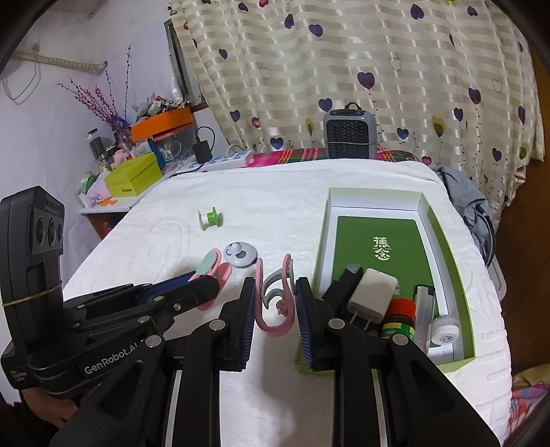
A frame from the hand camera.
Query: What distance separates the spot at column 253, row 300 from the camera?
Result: 10.2 centimeters
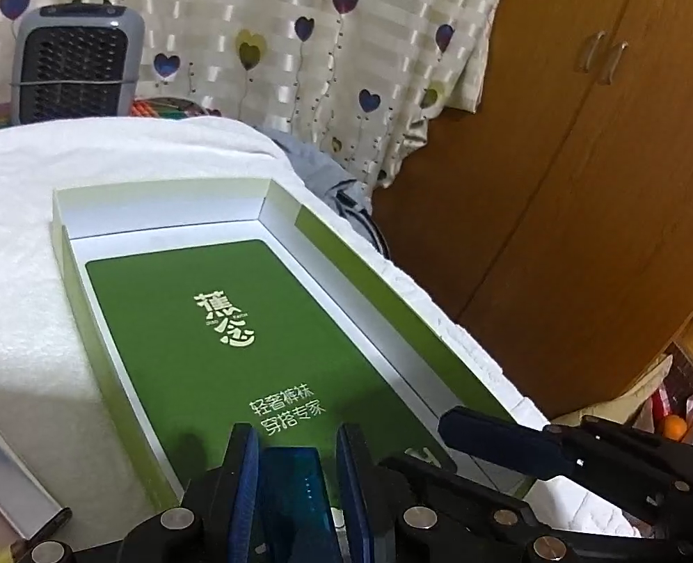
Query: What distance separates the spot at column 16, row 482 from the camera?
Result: 9.8 centimeters
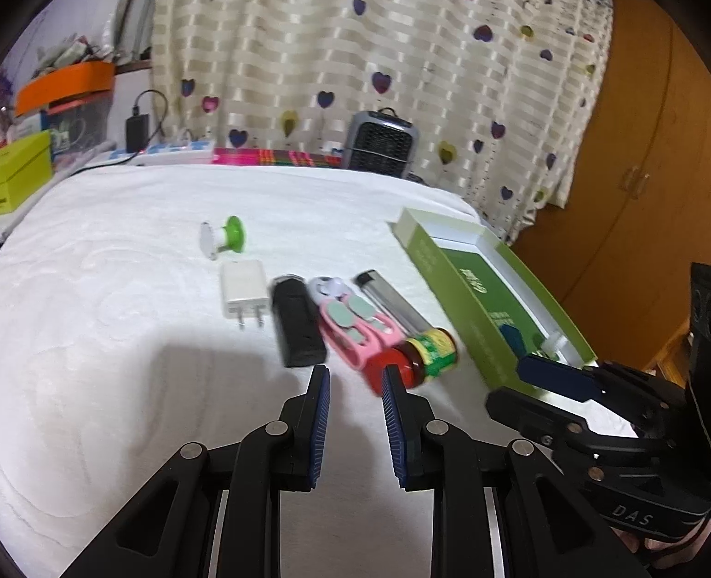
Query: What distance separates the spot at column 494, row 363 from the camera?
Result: 19.3 centimeters
